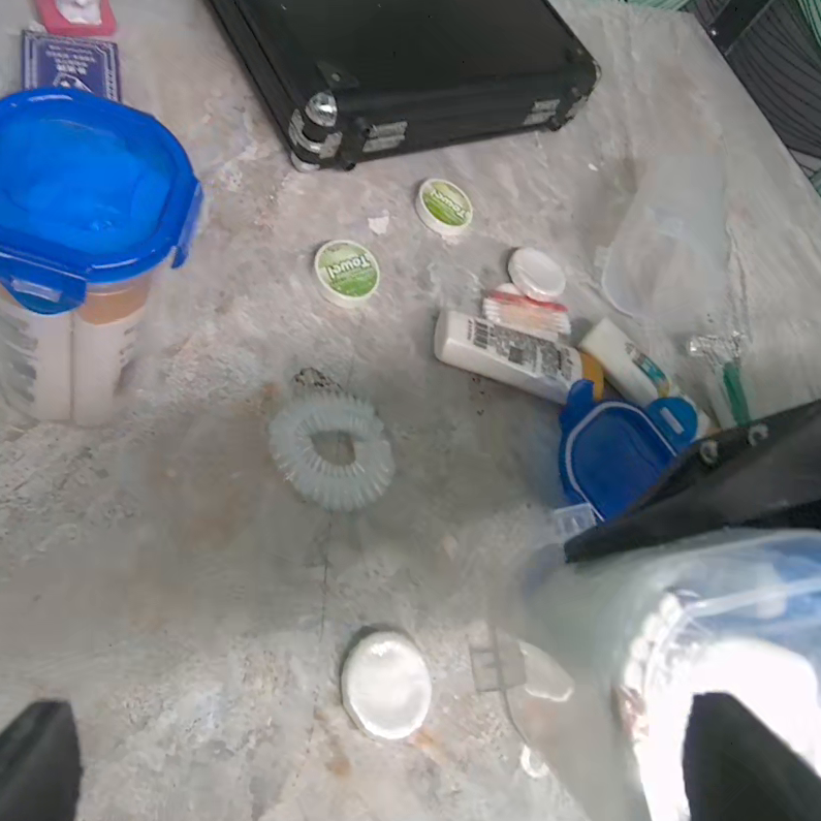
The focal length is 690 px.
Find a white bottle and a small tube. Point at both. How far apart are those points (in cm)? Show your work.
White bottle: pixel (507, 348), depth ≈ 45.4 cm
Small tube: pixel (626, 364), depth ≈ 48.7 cm
Offset in the image plane ≈ 9.0 cm
Depth offset = 48.7 − 45.4 = 3.3 cm
Straight-line distance = √(offset in the image plane² + depth offset²) = √(9.0² + 3.3²) = 9.6 cm
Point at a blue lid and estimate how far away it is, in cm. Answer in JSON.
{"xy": [614, 443], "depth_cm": 44.2}
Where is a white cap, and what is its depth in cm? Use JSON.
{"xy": [385, 681], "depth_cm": 34.7}
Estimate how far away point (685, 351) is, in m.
0.55
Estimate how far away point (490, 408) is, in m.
0.45
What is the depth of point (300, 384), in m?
0.41
